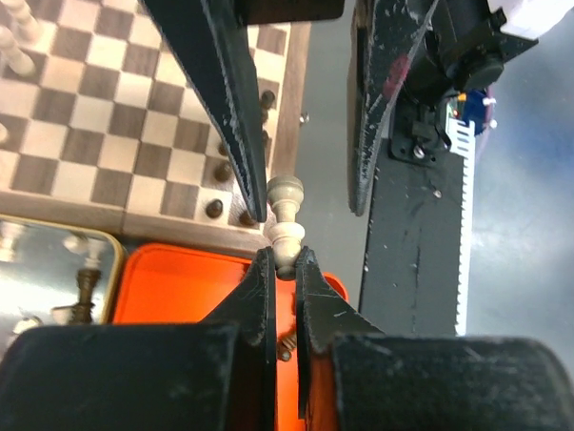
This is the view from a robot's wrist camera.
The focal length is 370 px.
Input: I'm trying to tell which is farther from the camera, pixel column 544, row 72 or pixel column 307, row 38.
Output: Pixel column 544, row 72, by depth.
Input: How far does pixel column 183, row 38 sit from pixel column 36, row 12? I need it in centimetres. Round it.
Output: About 32 cm, straight-line.
Input: Tell me the distance between the camera and pixel column 315, row 130. I need it in centimetres. Round it.
Output: Approximately 41 cm.
Input: What is the true 3D distance from pixel column 315, row 130 to pixel column 457, row 295? I need it in centimetres. Round it.
Output: I get 24 cm.
Input: From this vantage point, how far off is pixel column 183, row 38? I need it in centimetres. Round it.
Output: Close to 10 cm.
Input: Report the depth value at pixel column 36, row 12. I need it in centimetres. Round it.
Output: Close to 32 cm.
